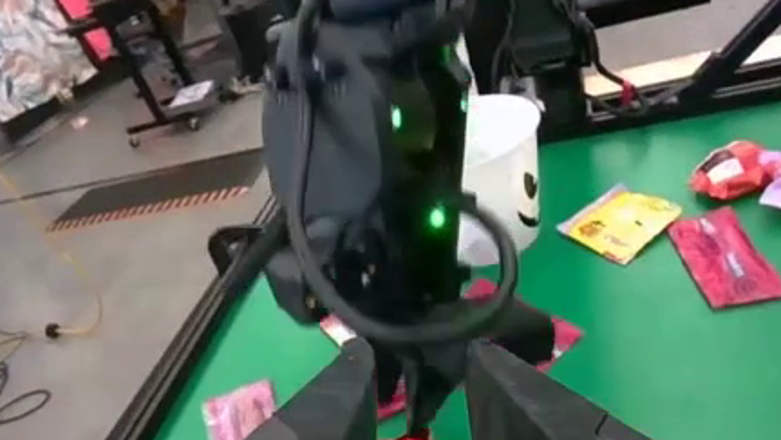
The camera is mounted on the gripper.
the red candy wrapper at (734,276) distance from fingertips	42.9 cm.
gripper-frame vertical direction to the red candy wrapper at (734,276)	Down.
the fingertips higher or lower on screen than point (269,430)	Higher.
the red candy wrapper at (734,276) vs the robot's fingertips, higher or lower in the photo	Higher.
